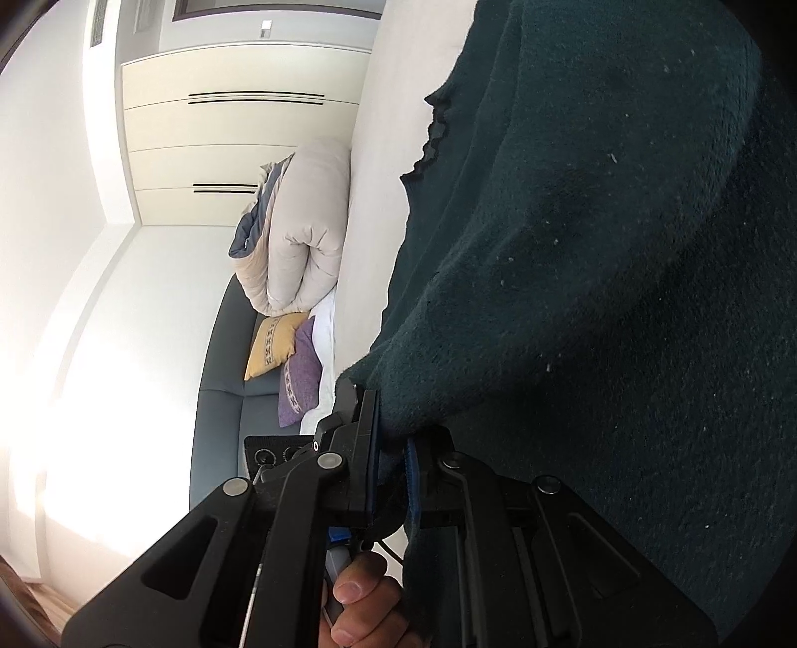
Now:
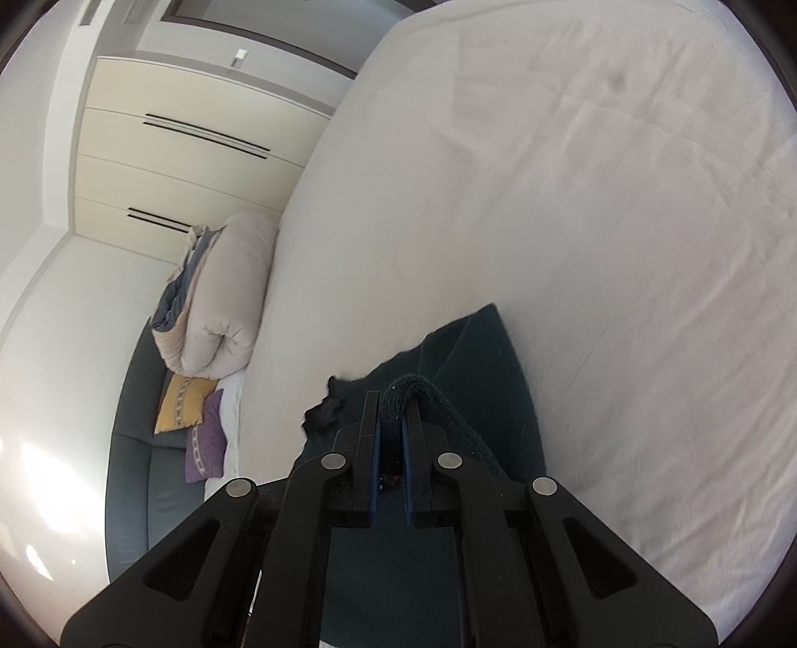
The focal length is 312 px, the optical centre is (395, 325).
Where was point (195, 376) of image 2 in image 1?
[284, 312]
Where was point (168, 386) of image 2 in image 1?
[257, 332]
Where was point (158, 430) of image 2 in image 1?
[248, 375]
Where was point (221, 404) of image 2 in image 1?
[314, 329]
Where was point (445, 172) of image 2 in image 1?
out of view
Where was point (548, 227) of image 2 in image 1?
out of view
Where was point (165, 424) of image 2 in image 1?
[254, 368]
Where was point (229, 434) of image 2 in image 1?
[324, 357]
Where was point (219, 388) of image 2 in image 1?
[311, 315]
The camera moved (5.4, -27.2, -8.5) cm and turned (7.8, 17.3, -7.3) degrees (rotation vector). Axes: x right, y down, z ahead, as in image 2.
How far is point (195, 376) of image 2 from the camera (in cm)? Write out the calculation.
In image 1: (284, 312)
Lens distortion: too large to triangulate
Estimated depth ≈ 152.9 cm
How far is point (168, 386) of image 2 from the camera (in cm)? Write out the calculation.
In image 1: (257, 332)
Lens distortion: too large to triangulate
Estimated depth ≈ 167.4 cm
